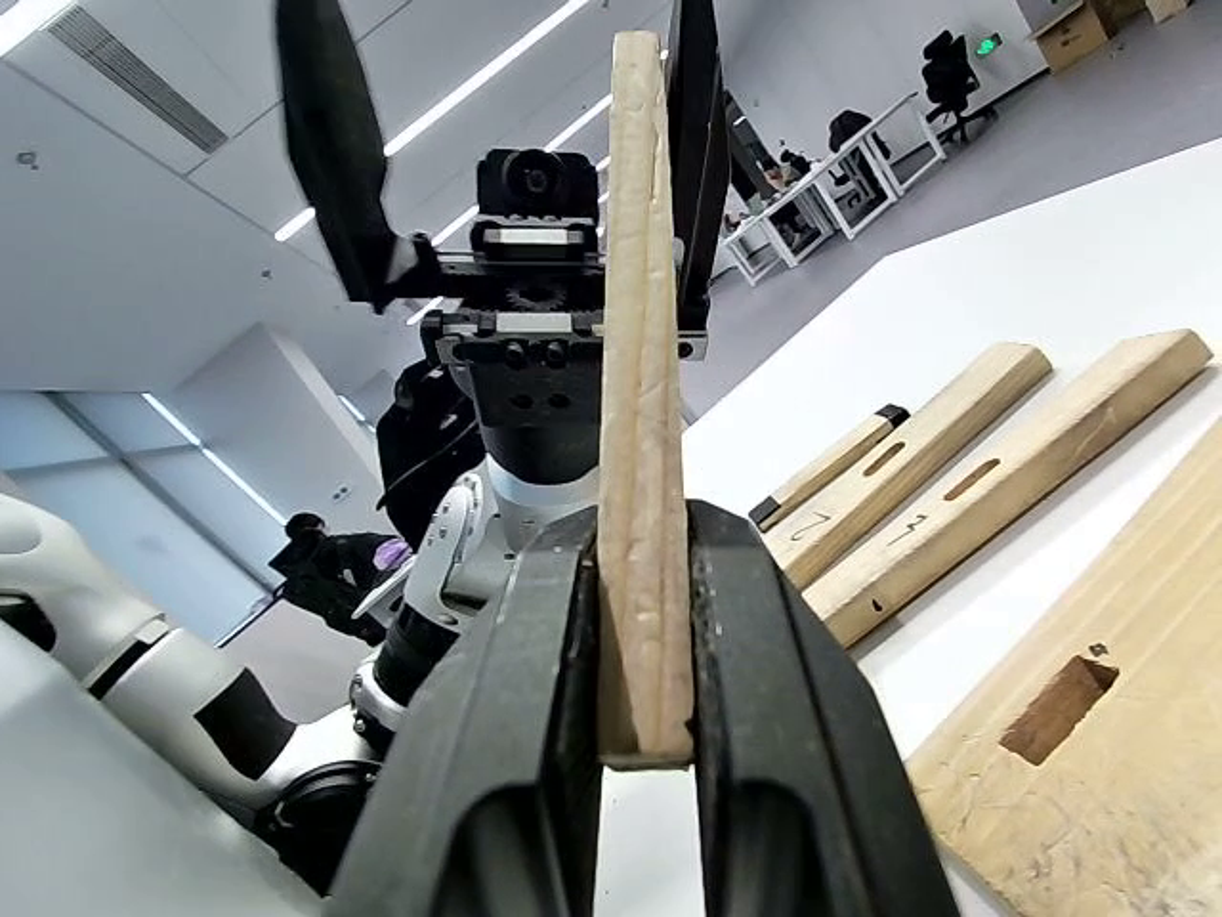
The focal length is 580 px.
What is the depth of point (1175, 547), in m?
0.178
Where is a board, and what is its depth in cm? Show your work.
Pixel: (1138, 373)
Endpoints: (988, 450), (1030, 505)
Size in the image = √((1030 - 988)² + (505 - 450)²) = 69 px
Actual size ≈ 3.2 cm
Depth = focal length · actual size / size in the image = 580 · 3.2 / 69 = 26.9 cm
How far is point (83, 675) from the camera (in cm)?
27.5
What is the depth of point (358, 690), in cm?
31.4
